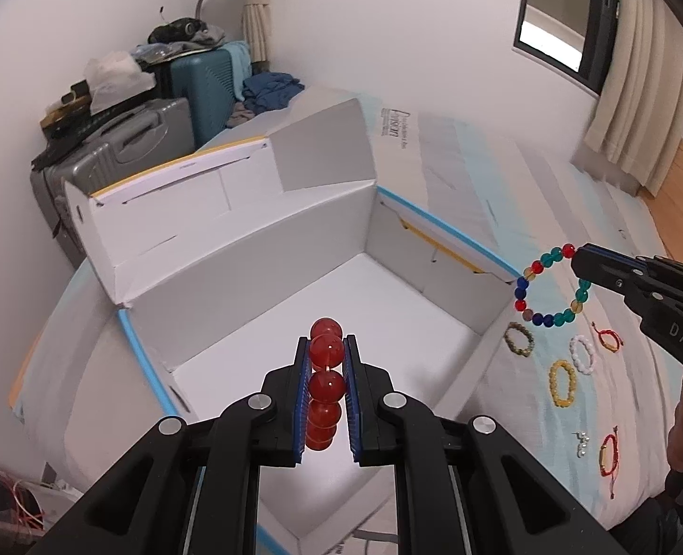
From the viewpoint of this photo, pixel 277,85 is 88.0 centimeters away.
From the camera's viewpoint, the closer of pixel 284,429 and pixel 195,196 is pixel 284,429.
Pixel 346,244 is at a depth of 40.4 centimeters.
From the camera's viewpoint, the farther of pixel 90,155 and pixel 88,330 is pixel 90,155.
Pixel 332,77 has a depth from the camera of 97.9 centimeters.
